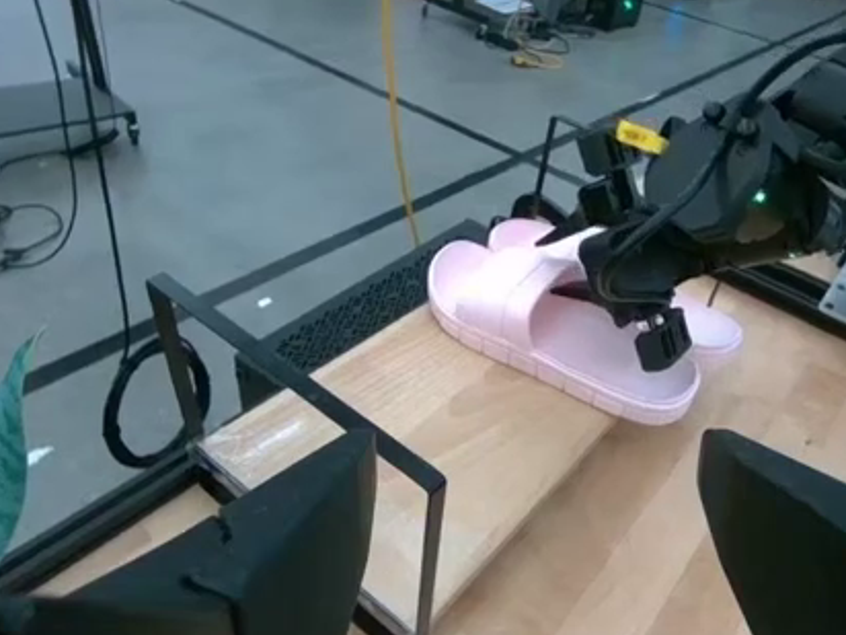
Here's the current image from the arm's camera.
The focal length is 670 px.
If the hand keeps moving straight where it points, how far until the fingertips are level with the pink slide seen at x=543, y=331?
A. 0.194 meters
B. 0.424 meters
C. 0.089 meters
B
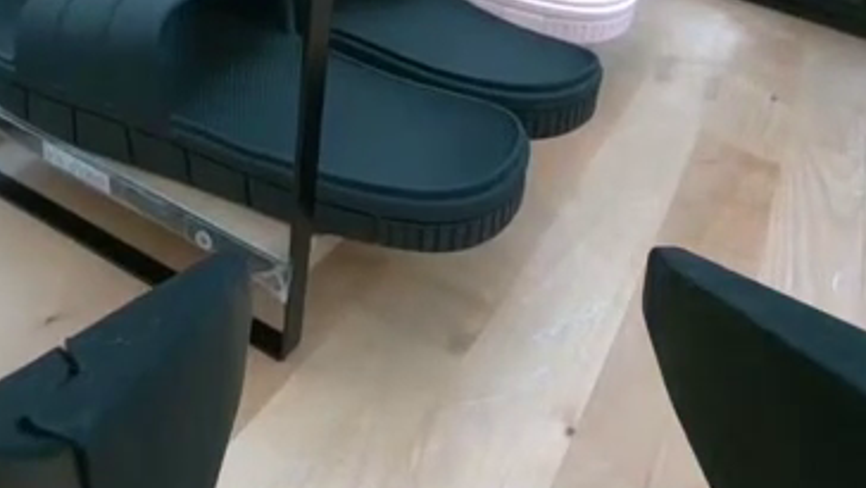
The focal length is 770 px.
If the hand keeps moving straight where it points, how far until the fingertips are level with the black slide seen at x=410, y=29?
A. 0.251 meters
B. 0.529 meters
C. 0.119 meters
A
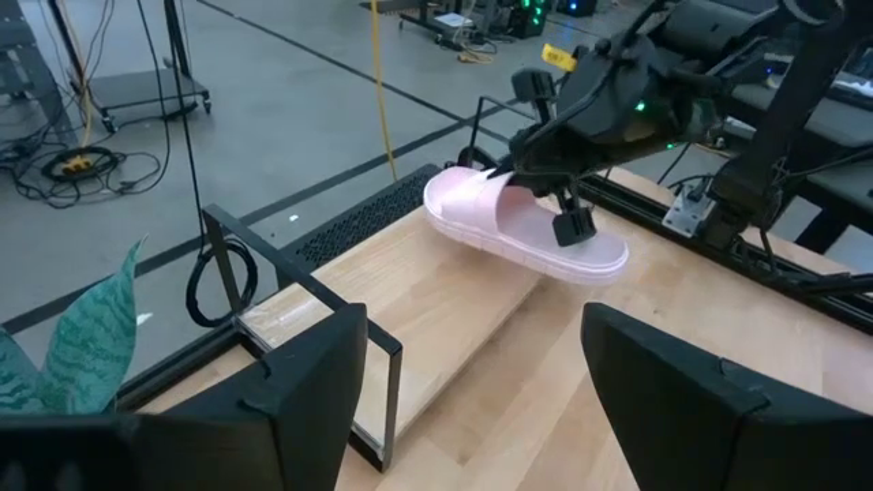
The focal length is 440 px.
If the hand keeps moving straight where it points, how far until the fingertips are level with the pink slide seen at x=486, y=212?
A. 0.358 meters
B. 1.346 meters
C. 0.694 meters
A
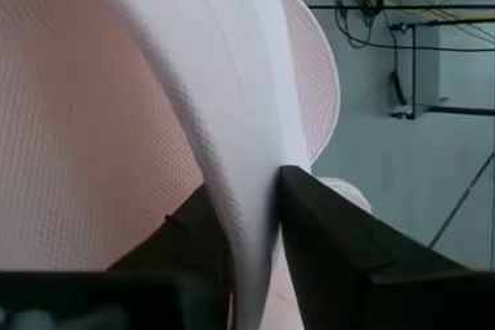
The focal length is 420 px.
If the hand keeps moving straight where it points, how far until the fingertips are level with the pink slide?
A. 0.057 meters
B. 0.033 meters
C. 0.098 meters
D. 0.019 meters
D
